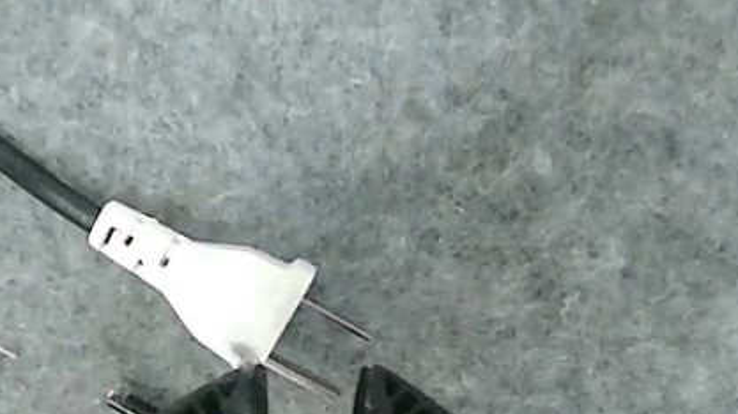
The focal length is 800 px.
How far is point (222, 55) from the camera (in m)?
0.150
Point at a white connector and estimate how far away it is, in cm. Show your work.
Location: (234, 296)
Endpoints: (209, 348), (241, 247)
Span in the image = √((241 − 209)² + (348 − 247)²) = 106 px
Real span ≈ 1.9 cm
Depth = focal length × real span / span in the image = 800 × 1.9 / 106 = 14.3 cm
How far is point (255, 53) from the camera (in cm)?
15.0
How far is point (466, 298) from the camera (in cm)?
15.7
